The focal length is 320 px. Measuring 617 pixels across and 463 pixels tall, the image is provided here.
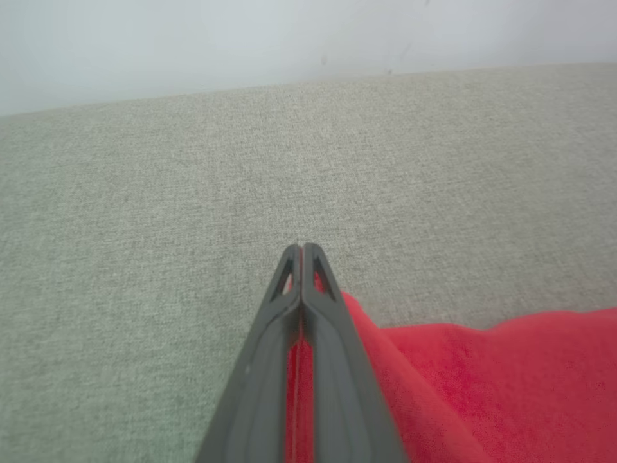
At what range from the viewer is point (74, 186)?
16.5cm

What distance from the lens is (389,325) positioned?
0.403ft

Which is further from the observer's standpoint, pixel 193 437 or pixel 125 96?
pixel 125 96

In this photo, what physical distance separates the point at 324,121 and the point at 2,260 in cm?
18.9

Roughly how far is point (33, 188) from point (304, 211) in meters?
0.15

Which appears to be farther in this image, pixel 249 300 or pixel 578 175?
pixel 578 175

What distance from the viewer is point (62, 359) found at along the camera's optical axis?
11.3 centimetres

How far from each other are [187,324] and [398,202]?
0.11 metres

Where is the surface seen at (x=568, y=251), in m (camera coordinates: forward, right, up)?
(0.147, 0.124, -0.009)

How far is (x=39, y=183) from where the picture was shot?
0.547ft

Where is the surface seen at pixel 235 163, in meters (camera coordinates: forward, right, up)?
(0.176, -0.041, 0.038)

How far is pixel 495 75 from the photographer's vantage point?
0.832ft

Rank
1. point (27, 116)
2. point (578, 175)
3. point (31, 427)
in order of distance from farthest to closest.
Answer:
1. point (27, 116)
2. point (578, 175)
3. point (31, 427)

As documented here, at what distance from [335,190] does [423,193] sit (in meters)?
0.05

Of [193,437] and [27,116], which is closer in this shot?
[193,437]

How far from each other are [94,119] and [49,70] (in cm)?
23.6

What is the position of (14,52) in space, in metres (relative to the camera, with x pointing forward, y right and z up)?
(0.323, -0.324, 0.199)

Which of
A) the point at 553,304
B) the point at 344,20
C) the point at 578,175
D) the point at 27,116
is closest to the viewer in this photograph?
the point at 553,304

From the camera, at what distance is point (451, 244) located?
14.7 cm

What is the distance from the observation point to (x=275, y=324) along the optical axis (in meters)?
0.08

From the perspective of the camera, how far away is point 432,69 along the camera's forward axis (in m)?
0.42

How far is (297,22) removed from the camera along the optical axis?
13.83 inches

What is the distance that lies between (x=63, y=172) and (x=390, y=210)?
18.4 centimetres
